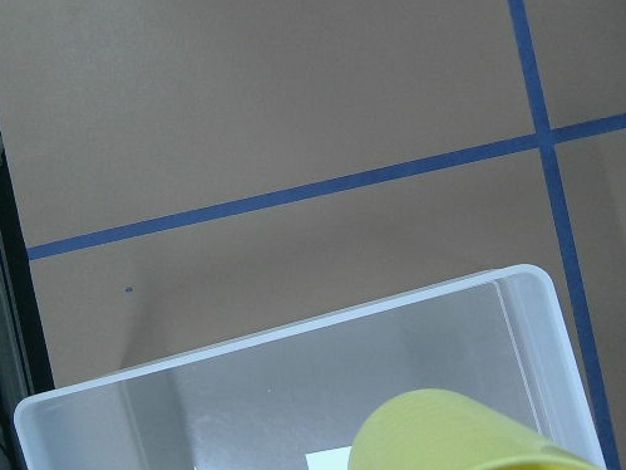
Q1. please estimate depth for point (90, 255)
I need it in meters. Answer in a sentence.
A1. In camera coordinates, point (90, 255) has a depth of 0.45 meters.

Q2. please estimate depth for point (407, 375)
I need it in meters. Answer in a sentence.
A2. In camera coordinates, point (407, 375) has a depth of 0.41 meters.

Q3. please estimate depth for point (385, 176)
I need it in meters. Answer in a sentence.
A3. In camera coordinates, point (385, 176) has a depth of 0.41 meters.

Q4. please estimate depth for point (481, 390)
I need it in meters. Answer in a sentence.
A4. In camera coordinates, point (481, 390) has a depth of 0.40 meters.

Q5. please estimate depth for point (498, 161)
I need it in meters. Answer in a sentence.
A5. In camera coordinates, point (498, 161) has a depth of 0.40 meters.

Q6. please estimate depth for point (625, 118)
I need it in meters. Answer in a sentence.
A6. In camera coordinates, point (625, 118) has a depth of 0.38 meters.

